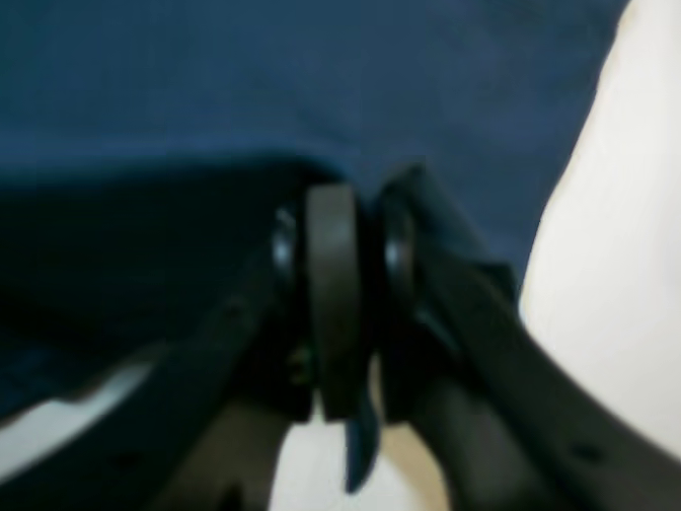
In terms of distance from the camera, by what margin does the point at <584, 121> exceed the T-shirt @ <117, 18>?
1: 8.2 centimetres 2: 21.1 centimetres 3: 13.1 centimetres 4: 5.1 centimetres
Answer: 4: 5.1 centimetres
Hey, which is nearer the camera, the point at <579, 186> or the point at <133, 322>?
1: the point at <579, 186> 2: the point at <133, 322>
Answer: 2: the point at <133, 322>
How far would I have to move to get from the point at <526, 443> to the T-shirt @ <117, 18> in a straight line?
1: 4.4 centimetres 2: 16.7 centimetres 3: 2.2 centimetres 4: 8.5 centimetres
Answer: 2: 16.7 centimetres
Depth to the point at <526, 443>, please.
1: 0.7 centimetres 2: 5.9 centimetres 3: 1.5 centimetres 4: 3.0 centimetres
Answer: 2: 5.9 centimetres
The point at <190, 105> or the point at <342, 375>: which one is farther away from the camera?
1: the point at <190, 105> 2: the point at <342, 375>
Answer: 1: the point at <190, 105>
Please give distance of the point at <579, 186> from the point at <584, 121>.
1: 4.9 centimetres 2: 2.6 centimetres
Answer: 2: 2.6 centimetres
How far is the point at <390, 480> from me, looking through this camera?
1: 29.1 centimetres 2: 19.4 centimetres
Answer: 2: 19.4 centimetres
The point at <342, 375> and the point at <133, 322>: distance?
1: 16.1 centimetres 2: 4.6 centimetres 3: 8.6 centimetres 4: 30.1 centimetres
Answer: 3: 8.6 centimetres
